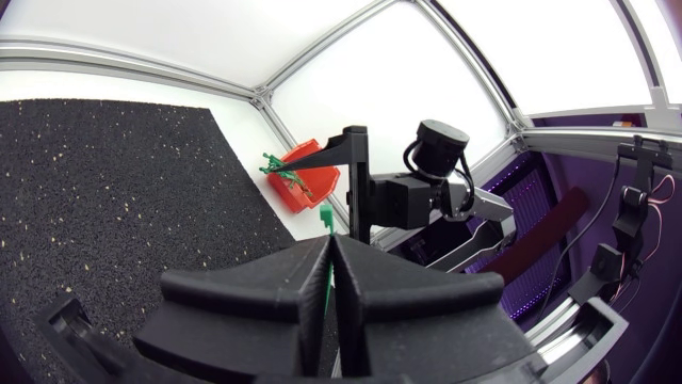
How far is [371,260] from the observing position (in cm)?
6.5

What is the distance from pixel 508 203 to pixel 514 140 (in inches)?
84.63

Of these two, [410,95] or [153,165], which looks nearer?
[153,165]

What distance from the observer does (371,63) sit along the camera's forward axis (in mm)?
813

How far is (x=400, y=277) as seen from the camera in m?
0.048

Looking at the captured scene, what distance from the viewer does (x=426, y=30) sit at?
751mm

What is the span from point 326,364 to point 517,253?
95.94 inches

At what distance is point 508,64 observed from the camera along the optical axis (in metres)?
0.561

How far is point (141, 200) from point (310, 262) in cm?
30.3

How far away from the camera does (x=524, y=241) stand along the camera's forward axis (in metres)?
1.821

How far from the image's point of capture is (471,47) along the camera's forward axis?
2.399 ft

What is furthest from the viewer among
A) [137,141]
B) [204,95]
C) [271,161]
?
[204,95]

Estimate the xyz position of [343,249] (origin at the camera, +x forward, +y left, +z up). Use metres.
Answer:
(0.080, -0.004, -0.025)

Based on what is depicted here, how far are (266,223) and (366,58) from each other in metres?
0.677

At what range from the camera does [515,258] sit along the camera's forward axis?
1.787m

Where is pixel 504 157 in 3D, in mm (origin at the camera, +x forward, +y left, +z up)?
(733, -647, 63)

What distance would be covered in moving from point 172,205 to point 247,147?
0.359 metres

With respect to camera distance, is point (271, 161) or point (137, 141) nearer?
point (137, 141)

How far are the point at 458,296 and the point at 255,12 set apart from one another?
665 millimetres

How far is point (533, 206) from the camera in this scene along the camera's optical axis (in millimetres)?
2189

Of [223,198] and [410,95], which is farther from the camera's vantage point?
[410,95]

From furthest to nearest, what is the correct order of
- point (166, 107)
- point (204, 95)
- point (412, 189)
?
point (204, 95)
point (166, 107)
point (412, 189)

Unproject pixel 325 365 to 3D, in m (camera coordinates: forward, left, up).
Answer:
(0.325, 0.010, -0.332)
